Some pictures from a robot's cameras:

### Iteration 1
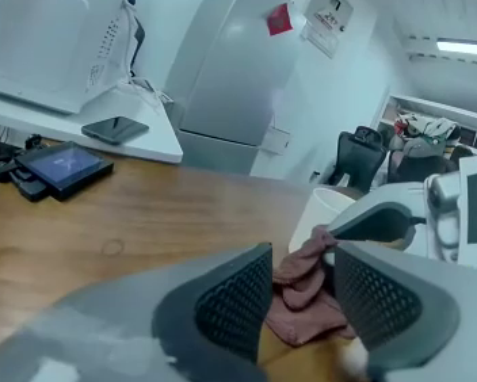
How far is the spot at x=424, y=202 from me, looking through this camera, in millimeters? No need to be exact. 134mm

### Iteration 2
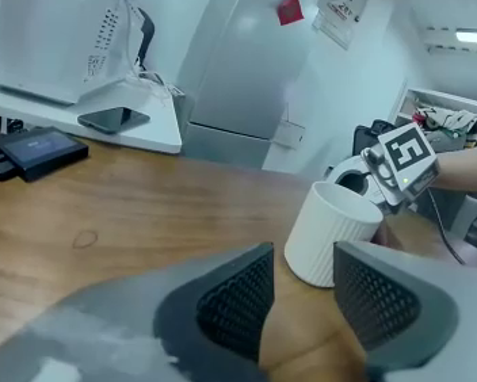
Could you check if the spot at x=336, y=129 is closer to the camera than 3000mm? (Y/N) Y
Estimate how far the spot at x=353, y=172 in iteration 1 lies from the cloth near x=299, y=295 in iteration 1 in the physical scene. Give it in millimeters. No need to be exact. 1730mm

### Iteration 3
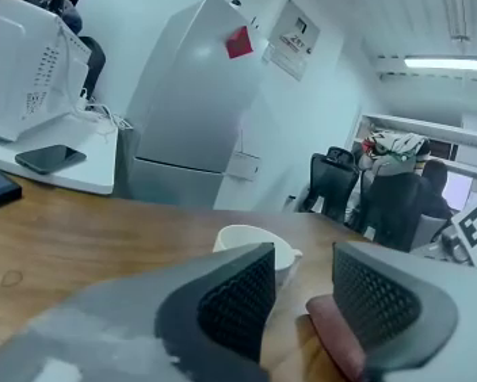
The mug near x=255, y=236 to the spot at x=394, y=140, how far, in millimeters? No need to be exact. 946mm
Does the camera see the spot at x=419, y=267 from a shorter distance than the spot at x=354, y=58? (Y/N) Y
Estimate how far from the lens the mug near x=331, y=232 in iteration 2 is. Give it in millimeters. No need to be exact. 186mm
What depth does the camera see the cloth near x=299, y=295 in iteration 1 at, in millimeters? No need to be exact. 181mm
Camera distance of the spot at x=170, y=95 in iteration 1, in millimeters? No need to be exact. 1108mm
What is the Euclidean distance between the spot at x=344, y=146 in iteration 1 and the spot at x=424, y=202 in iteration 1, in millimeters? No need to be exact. 1800mm
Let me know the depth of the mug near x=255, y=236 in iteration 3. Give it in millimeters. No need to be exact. 267mm
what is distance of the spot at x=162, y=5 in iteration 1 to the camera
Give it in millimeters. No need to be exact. 943mm
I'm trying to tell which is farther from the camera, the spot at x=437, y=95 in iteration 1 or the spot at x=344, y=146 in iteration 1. the spot at x=437, y=95 in iteration 1
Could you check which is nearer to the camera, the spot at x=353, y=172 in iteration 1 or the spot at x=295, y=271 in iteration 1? the spot at x=295, y=271 in iteration 1
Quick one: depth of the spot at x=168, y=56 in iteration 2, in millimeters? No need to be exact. 1130mm
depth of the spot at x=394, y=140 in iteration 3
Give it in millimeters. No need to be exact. 789mm
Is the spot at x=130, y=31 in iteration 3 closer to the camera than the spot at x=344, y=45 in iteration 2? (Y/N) Y
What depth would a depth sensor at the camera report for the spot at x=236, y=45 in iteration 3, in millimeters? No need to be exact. 891mm
